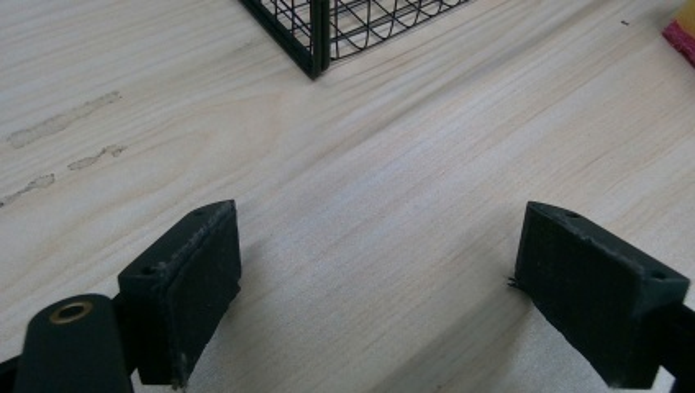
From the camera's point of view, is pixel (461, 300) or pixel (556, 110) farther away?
pixel (556, 110)

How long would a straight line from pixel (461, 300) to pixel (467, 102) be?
0.080 m

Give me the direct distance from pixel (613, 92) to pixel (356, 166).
0.114 m

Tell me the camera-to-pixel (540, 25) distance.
0.165 m

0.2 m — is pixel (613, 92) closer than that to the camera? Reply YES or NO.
YES

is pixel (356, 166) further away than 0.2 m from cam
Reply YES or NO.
NO

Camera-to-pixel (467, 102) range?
0.144 m

